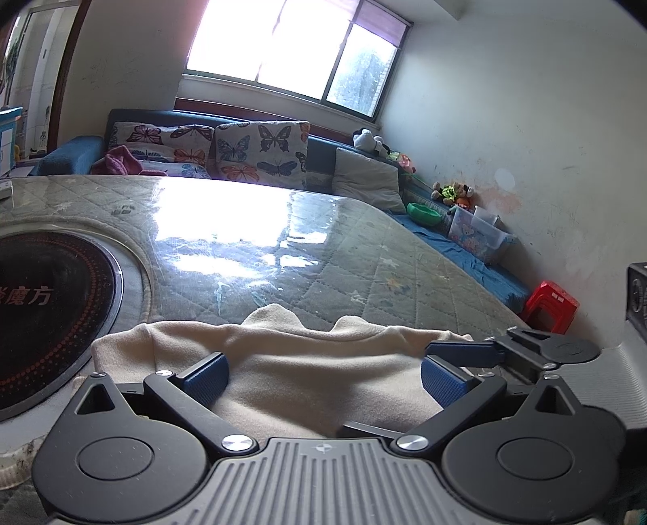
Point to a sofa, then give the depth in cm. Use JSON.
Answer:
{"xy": [318, 160], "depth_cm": 198.5}

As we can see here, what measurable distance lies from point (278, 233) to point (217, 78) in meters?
2.409

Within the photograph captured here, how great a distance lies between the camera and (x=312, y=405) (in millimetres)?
144

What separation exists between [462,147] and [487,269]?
1122 mm

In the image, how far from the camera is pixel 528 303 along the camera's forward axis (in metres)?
1.470

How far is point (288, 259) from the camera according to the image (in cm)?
32.1

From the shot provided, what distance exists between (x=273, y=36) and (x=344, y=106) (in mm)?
1047

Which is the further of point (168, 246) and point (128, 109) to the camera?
point (128, 109)

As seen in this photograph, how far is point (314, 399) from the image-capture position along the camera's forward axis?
146mm

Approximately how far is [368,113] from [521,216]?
1.960m

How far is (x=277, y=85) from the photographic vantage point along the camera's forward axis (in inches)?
89.62

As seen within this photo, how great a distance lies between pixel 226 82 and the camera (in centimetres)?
194.9

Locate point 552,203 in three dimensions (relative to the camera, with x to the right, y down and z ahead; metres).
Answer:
(1.516, -0.540, 1.543)

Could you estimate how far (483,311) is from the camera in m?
0.372

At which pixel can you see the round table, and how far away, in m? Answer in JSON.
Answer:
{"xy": [344, 258], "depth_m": 0.370}

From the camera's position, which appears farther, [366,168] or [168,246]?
[366,168]

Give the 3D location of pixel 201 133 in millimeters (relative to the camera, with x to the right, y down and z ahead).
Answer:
(-707, -859, 1452)

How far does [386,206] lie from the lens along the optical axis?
6.859ft

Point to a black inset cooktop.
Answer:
(44, 306)

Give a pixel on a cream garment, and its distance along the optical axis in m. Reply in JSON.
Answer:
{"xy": [316, 363], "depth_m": 0.161}

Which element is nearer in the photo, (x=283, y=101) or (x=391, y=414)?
(x=391, y=414)
